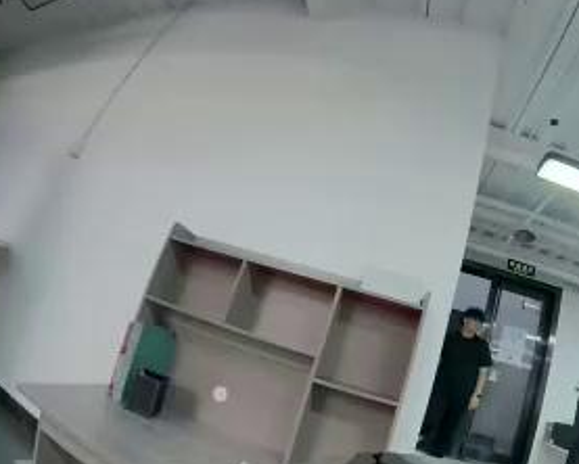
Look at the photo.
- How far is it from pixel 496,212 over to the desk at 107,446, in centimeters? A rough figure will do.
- Best guess: 315 cm.
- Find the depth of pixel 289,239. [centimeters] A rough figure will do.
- Maybe 113 cm.
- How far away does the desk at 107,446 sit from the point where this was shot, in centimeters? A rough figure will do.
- The camera is 58 cm from the desk at 107,446.
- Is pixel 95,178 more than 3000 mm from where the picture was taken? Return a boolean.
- false
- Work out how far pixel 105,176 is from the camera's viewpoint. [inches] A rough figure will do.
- It's roughly 60 in from the lens.
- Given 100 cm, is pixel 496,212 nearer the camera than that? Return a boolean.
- false
